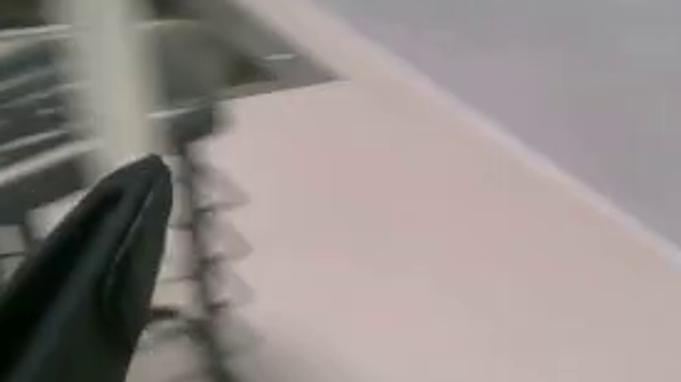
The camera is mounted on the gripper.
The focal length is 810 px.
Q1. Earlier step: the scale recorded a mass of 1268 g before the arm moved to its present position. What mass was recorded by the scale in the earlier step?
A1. 1268 g

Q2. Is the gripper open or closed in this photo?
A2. This cannot be determined with certainty, as only one dark finger is clearly visible.

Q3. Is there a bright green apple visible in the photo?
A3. No, there is no bright green apple visible in the photo.

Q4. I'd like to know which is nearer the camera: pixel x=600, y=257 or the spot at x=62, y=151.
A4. The spot at x=62, y=151.

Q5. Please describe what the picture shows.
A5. The picture is a blurry close-up showing a dark, pointed gripper finger at the lower left, a large pale pinkish surface with a jagged-looking left edge, a greyish-lavender area at the upper right, and an indistinct pale vertical shape at the upper left.

